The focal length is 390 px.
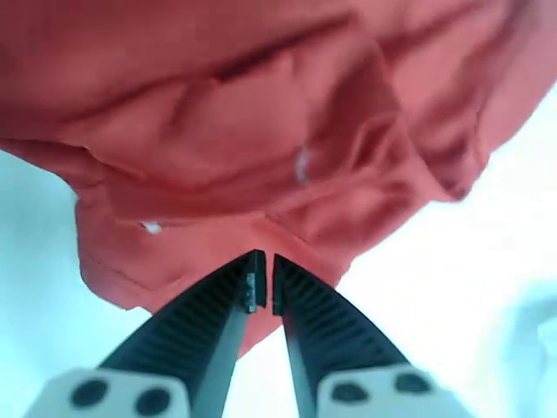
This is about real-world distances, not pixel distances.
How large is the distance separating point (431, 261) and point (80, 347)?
7.77 inches

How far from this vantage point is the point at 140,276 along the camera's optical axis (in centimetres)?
17.8

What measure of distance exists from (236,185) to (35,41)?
0.094 metres

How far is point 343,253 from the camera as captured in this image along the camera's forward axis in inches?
6.87

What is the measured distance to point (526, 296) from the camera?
19.9cm

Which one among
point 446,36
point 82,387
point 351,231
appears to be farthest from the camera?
point 351,231

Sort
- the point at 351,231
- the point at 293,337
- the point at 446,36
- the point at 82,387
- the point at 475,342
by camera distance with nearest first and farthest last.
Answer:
the point at 82,387 < the point at 293,337 < the point at 446,36 < the point at 351,231 < the point at 475,342

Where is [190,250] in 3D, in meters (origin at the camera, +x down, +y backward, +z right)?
(0.018, -0.176, -0.043)

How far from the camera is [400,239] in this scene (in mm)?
187

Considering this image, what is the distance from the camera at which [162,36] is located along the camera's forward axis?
0.492 feet

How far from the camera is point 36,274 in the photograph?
202 millimetres

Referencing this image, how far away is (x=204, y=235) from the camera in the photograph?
174mm

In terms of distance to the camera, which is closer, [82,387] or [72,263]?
[82,387]

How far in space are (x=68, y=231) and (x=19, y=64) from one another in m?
0.077

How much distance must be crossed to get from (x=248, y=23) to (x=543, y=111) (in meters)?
0.123

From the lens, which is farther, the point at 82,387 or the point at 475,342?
the point at 475,342

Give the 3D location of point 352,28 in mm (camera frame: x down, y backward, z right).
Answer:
(-66, -144, 24)

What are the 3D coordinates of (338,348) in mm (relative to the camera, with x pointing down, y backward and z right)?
(31, -89, 12)

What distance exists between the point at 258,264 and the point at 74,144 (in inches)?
3.82

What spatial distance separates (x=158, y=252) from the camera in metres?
0.176

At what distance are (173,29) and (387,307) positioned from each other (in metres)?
0.163

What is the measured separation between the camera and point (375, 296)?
20.2 cm

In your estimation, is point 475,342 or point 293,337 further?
point 475,342
